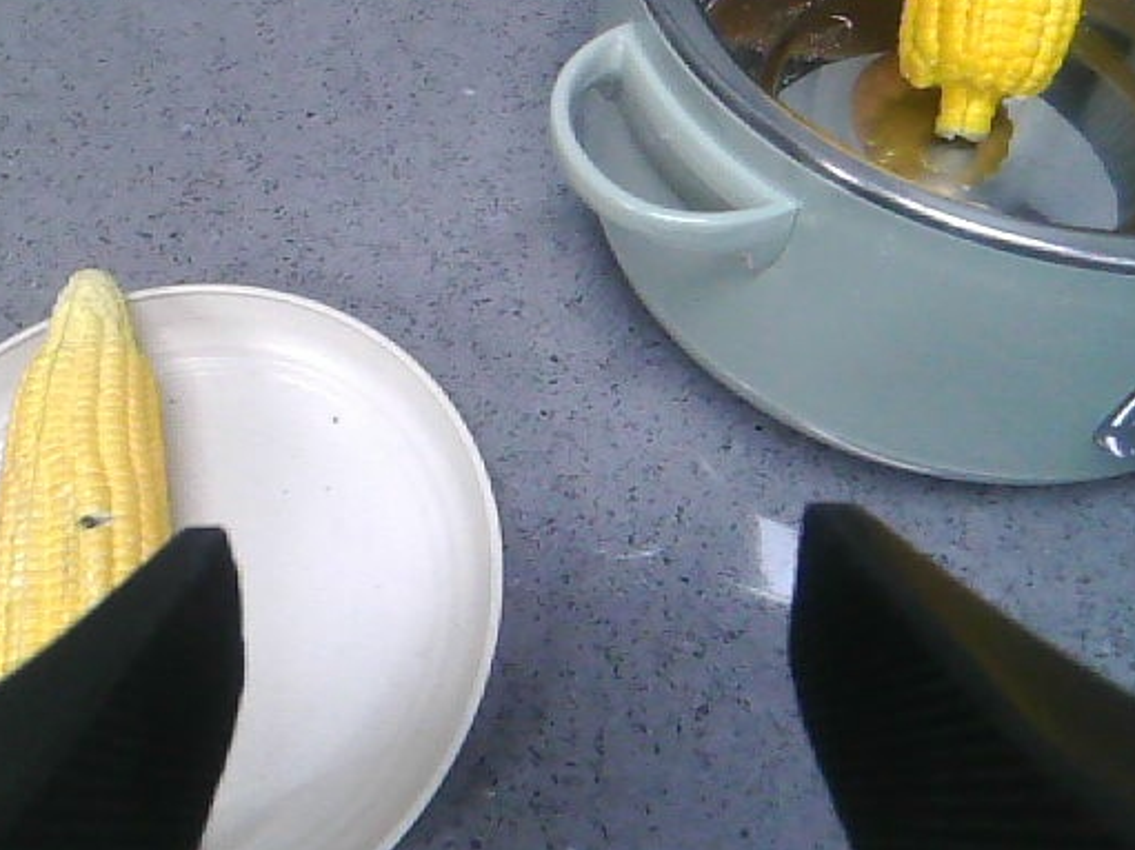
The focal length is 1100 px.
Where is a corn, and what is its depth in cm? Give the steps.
Pixel: (83, 496)
Opposite edges: (0, 474), (167, 496)
Span in the image = sqrt((167 - 0)**2 + (496 - 474)**2) = 168 px
True span ~ 4.5 cm
Depth = focal length * true span / span in the image = 1100 * 4.5 / 168 = 29.5 cm
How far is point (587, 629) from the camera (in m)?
0.333
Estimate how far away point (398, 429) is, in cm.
35.1
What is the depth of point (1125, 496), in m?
0.352
